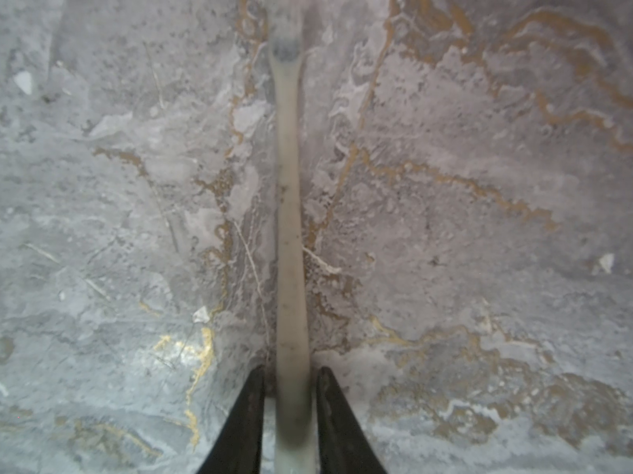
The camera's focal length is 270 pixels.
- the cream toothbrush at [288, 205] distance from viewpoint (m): 0.089
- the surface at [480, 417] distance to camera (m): 0.113
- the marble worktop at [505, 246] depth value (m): 0.101
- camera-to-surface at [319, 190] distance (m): 0.090
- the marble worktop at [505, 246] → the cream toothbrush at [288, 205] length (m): 0.079
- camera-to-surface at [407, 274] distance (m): 0.099
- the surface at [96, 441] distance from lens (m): 0.097
